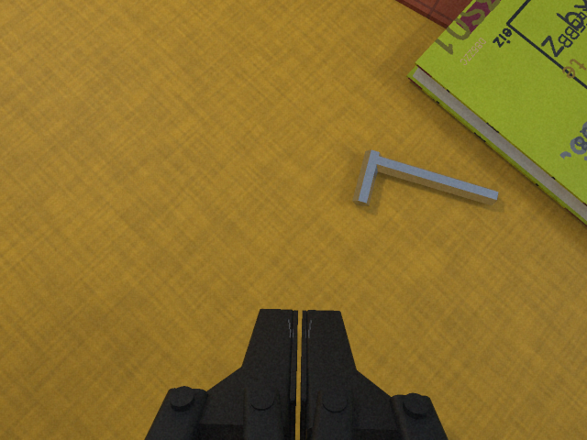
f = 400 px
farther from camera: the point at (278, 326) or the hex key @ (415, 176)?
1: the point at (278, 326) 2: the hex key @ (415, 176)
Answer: 2
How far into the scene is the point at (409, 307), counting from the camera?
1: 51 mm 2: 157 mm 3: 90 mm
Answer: 2
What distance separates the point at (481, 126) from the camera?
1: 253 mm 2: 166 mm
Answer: 2
